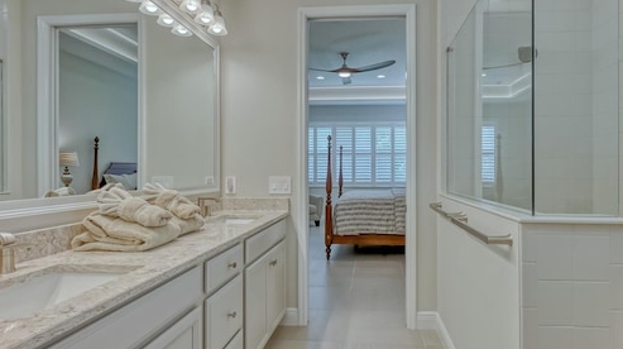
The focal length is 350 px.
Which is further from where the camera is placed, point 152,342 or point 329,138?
point 329,138

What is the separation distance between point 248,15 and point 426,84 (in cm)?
138

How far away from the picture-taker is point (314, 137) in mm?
7533

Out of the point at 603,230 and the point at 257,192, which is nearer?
the point at 603,230

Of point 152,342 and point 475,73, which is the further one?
point 475,73

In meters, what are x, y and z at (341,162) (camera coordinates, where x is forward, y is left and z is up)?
(7.45, -0.68, 0.26)

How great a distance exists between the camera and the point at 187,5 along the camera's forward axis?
2.11 meters

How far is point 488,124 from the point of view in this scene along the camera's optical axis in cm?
188

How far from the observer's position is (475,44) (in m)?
1.98

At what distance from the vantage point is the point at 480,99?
197 centimetres

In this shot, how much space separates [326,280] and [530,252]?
269cm

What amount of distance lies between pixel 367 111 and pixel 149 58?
5.89 m

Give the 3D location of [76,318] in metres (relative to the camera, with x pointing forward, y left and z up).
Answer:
(0.77, 0.47, -0.29)

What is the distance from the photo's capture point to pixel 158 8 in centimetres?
196

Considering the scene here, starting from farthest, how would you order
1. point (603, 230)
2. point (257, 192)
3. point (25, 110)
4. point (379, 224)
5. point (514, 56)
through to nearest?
point (379, 224)
point (257, 192)
point (514, 56)
point (25, 110)
point (603, 230)

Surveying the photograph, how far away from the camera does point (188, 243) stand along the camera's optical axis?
1.49 m

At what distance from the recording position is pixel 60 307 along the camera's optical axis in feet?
2.63

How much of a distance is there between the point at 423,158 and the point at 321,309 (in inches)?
56.6

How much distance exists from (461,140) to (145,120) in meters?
1.84

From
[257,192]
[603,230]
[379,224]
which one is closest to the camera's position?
[603,230]

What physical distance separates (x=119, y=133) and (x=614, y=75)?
2205mm

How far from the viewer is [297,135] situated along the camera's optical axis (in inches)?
99.3

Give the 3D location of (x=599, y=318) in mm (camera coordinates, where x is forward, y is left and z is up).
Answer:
(1012, -902, -449)
